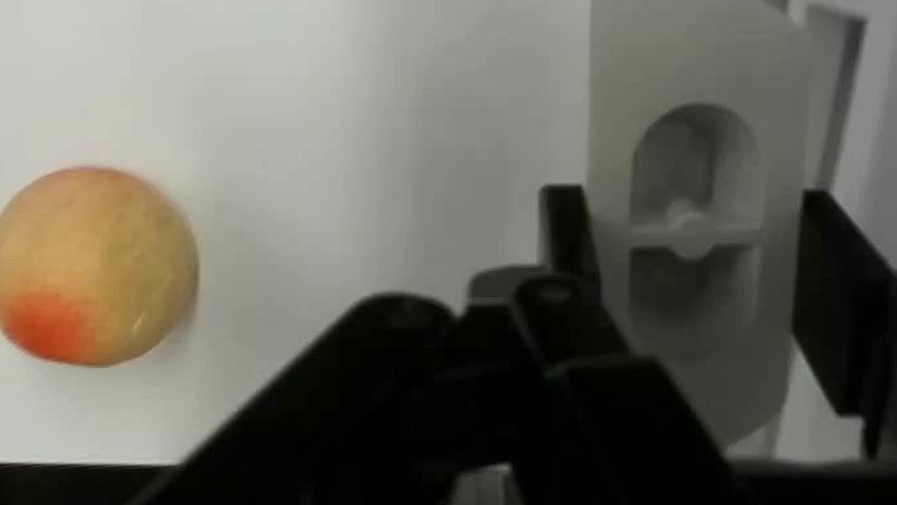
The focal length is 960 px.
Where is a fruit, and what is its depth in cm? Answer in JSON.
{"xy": [92, 258], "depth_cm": 33.4}
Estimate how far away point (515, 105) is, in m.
0.396
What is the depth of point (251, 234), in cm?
40.5
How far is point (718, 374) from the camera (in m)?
0.161
